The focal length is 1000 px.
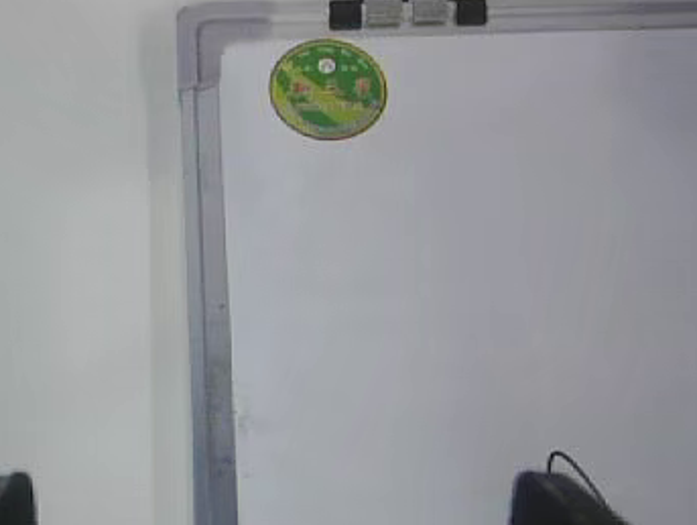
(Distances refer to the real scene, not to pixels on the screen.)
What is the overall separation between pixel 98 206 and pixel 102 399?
0.089m

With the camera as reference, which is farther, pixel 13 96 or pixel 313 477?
pixel 13 96

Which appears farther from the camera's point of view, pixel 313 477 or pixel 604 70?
pixel 604 70

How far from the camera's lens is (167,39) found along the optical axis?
47.2 centimetres

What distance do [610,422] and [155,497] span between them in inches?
7.29

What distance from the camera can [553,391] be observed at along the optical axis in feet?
1.372

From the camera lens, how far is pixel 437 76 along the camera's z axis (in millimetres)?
473

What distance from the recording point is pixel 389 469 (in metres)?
0.397

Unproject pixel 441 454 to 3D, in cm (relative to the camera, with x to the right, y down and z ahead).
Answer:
(3.7, 7.7, 40.2)

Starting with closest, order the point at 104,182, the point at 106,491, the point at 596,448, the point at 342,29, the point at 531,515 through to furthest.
the point at 531,515 → the point at 106,491 → the point at 596,448 → the point at 104,182 → the point at 342,29

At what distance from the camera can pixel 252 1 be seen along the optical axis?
0.479m

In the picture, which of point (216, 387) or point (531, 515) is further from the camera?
point (216, 387)

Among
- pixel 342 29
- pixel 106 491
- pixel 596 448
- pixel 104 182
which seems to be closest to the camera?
pixel 106 491

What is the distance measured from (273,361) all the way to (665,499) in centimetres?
16.3

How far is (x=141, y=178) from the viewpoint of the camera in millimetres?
441

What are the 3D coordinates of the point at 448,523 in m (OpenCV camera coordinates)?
(0.038, 0.101, 0.392)

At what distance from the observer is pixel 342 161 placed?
1.475ft

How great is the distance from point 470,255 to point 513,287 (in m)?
0.023

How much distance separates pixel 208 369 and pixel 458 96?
17.4 cm

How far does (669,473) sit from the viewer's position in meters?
0.410

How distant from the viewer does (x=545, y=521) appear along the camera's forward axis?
0.105 m

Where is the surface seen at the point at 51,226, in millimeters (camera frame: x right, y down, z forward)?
(-129, -16, 427)

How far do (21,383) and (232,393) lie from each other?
86 millimetres
